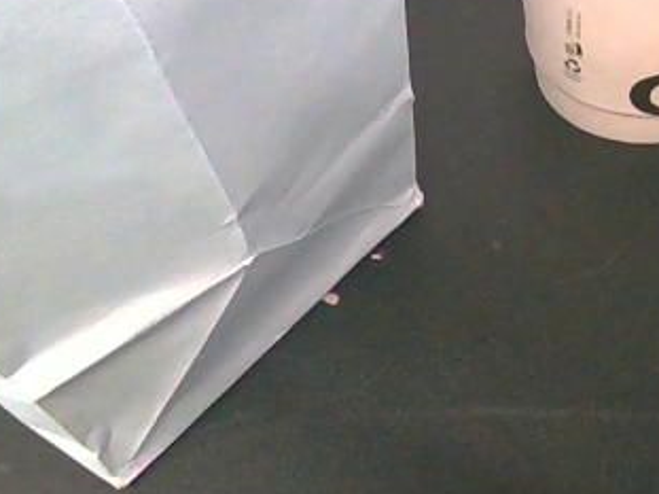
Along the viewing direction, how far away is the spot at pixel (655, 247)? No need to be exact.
Roughly 22 centimetres.
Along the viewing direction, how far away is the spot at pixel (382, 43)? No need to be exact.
Roughly 17 centimetres.
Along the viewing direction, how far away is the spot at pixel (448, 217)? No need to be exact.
Roughly 23 centimetres.
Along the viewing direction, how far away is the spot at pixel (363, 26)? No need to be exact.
Roughly 16 centimetres.
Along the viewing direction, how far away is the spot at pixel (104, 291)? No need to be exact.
Roughly 16 centimetres.
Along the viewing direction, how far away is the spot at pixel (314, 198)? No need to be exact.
Roughly 18 centimetres.
